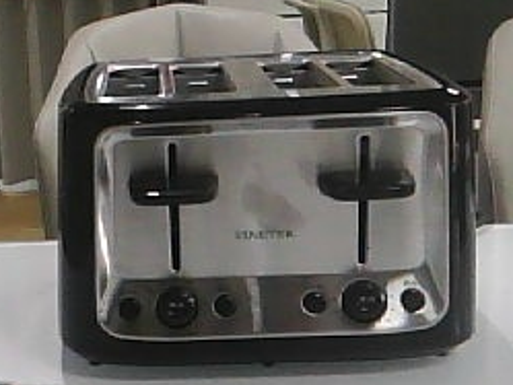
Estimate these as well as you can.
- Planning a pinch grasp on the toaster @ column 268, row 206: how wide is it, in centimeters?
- Maybe 25.3 cm.
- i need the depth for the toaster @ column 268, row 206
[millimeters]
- 618 mm or so.
